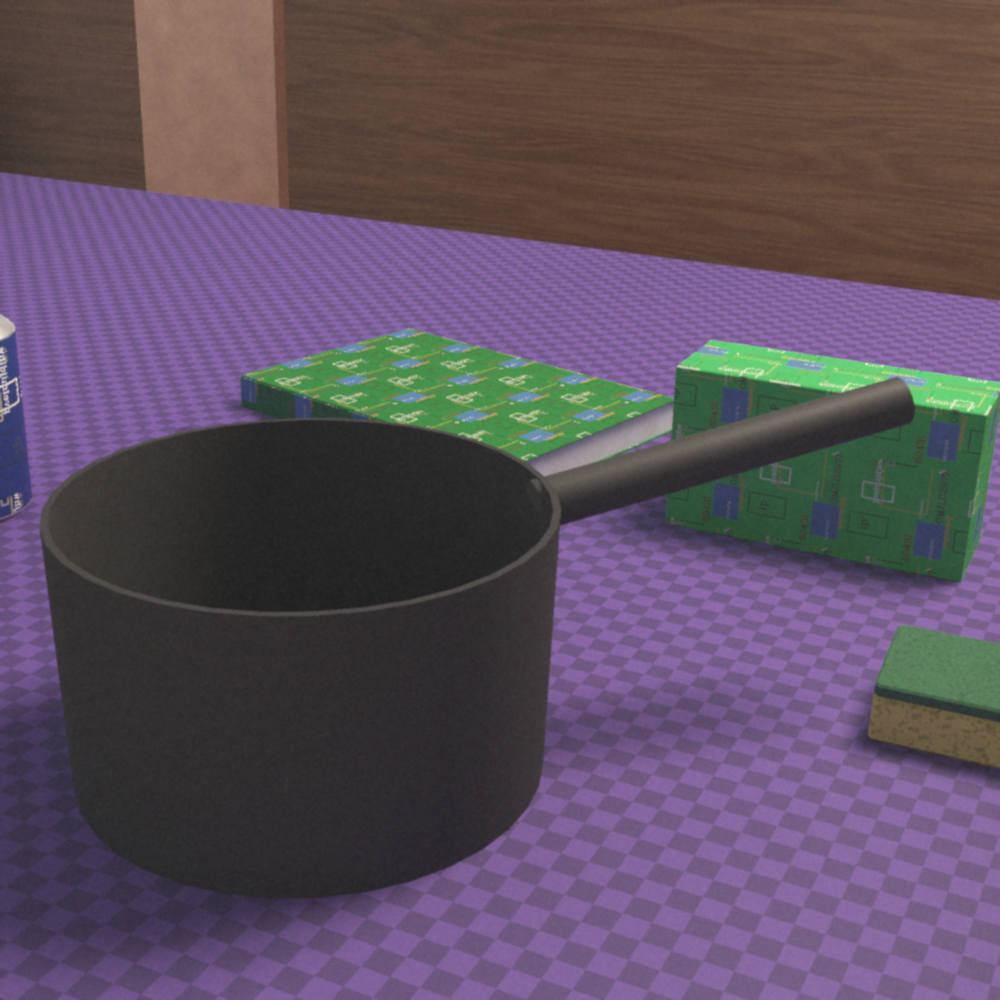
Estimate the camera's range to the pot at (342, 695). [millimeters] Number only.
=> 505
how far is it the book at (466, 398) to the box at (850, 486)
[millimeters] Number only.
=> 292
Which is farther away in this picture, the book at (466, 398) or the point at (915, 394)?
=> book at (466, 398)
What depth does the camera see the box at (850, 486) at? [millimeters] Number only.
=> 808
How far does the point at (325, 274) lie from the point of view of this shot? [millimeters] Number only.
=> 1406
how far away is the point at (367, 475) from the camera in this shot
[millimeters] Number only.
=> 680
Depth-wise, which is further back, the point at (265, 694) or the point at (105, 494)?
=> point at (105, 494)
